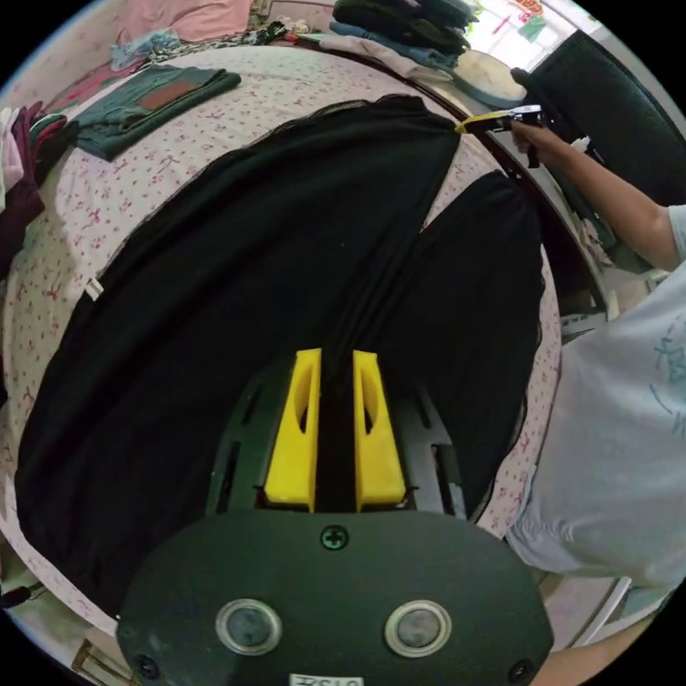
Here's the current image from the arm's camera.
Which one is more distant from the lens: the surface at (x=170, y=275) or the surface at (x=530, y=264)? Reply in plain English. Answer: The surface at (x=530, y=264), by depth.
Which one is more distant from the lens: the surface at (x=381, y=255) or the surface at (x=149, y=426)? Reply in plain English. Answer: The surface at (x=381, y=255), by depth.
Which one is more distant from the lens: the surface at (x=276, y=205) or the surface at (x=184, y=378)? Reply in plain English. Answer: The surface at (x=276, y=205), by depth.
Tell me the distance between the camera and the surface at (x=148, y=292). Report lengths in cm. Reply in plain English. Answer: It's about 18.5 centimeters away.
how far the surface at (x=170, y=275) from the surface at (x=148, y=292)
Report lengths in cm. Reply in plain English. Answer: Estimated: 2.8 centimeters.
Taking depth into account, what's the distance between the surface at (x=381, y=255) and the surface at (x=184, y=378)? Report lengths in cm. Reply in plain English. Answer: Around 23.7 centimeters, point to point.
